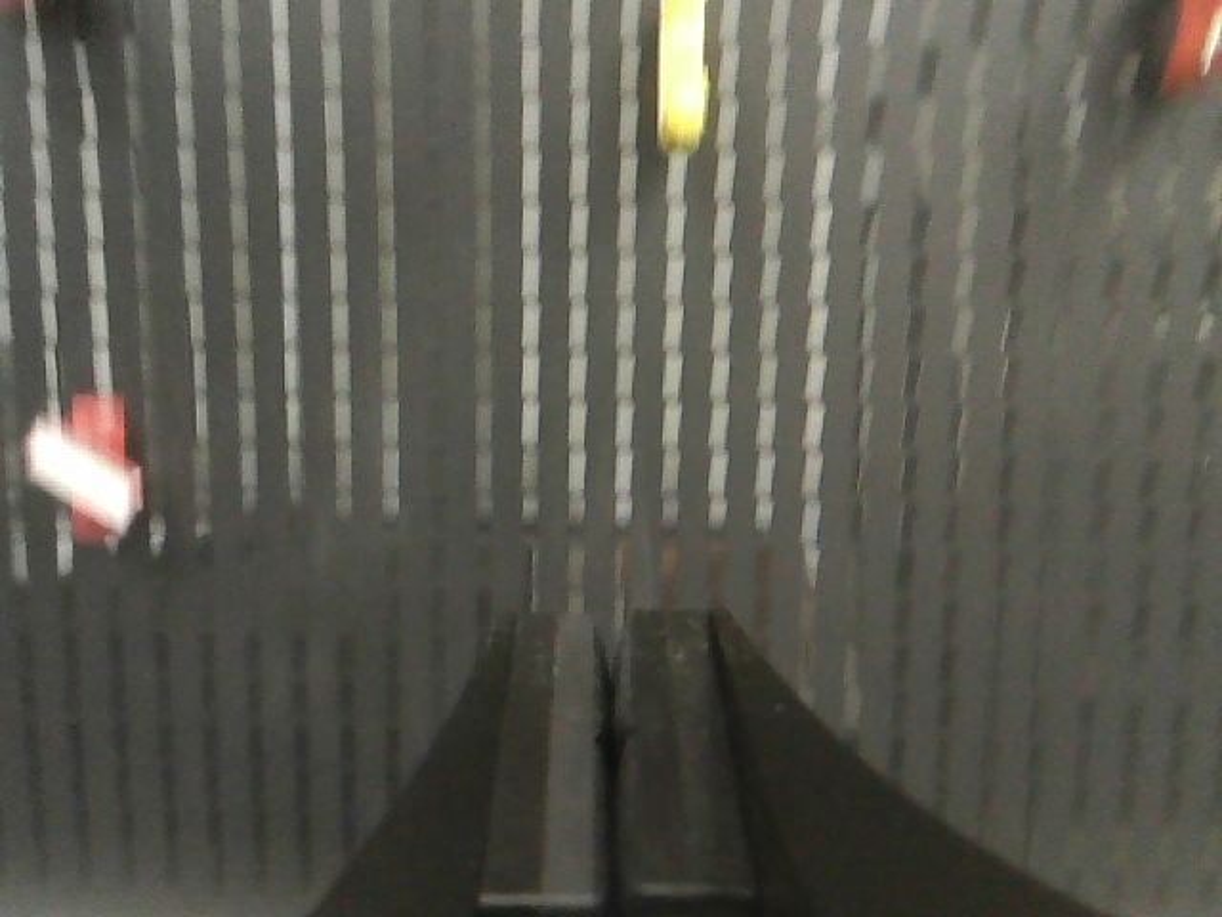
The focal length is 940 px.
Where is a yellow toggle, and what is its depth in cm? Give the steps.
Location: (680, 37)
Opposite edges: (659, 76), (707, 76)
Size in pixels = 707 - 659 = 48 px
True size: about 1.5 cm
Distance = focal length * true size / size in pixels = 940 * 1.5 / 48 = 29.4 cm
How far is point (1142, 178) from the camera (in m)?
0.31
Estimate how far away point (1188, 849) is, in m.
0.33
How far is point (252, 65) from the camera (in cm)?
31.3
